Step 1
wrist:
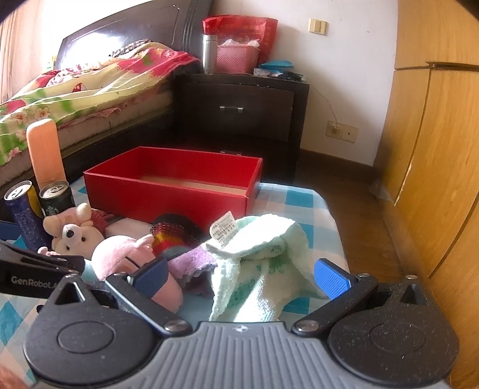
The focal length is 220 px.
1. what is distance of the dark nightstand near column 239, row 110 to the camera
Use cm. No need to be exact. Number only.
77
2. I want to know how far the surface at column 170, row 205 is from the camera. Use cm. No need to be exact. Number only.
30
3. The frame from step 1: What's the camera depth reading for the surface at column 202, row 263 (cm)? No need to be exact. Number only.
21
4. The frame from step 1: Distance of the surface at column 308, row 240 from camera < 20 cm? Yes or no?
no
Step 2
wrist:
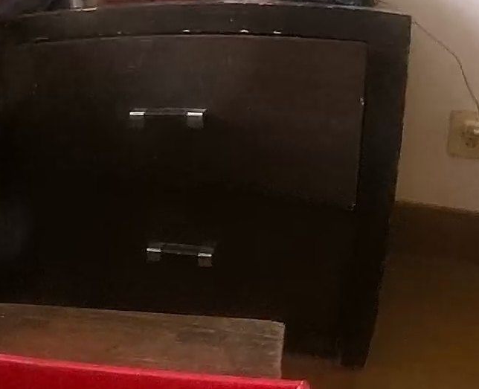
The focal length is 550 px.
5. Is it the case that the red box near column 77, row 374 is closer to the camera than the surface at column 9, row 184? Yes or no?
yes
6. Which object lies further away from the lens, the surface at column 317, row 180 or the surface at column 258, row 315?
surface at column 258, row 315
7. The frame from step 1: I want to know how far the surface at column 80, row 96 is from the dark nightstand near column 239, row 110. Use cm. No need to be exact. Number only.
56
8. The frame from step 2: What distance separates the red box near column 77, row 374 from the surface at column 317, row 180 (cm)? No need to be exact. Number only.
43
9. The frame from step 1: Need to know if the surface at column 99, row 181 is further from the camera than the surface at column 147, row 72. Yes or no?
no
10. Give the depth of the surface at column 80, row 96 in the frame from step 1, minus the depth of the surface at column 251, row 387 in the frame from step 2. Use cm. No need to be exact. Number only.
22
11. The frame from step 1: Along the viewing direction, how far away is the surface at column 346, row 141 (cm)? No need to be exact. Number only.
107
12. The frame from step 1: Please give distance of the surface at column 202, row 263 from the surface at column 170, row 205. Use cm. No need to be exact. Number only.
12
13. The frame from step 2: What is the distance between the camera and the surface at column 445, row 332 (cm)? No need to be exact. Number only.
84
